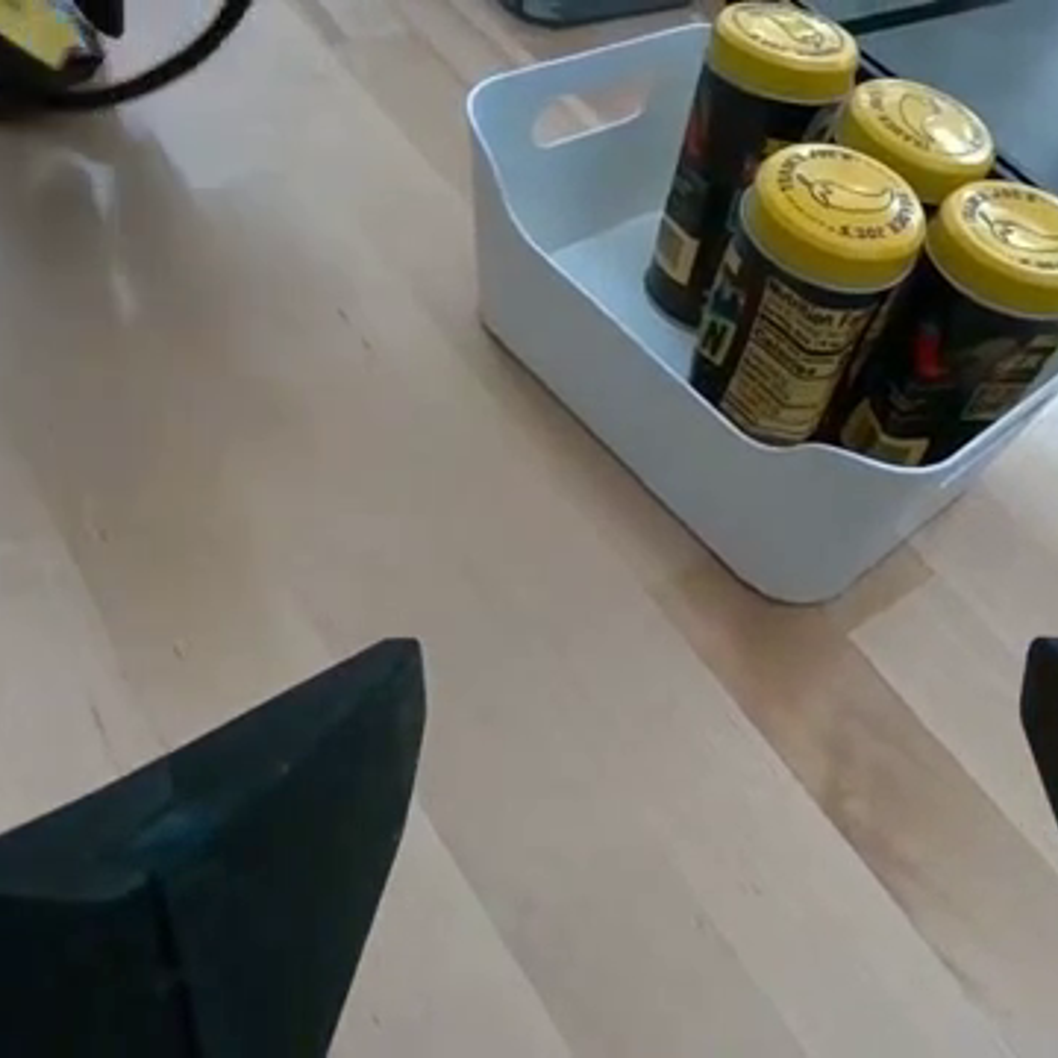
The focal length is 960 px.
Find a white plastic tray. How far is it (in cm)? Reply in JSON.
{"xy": [797, 512], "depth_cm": 27.3}
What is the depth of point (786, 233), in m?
0.248
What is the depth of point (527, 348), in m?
0.338
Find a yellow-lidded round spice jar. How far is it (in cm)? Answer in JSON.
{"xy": [1006, 277], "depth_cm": 25.4}
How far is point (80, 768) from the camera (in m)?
0.238
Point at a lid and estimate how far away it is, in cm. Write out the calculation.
Pixel: (830, 207)
Opposite edges: (756, 178), (914, 257)
Span in the image = √((914 - 756)² + (257 - 178)²) = 177 px
True span ≈ 4.7 cm
Distance from the camera = focal length · true span / span in the image = 960 · 4.7 / 177 = 25.5 cm
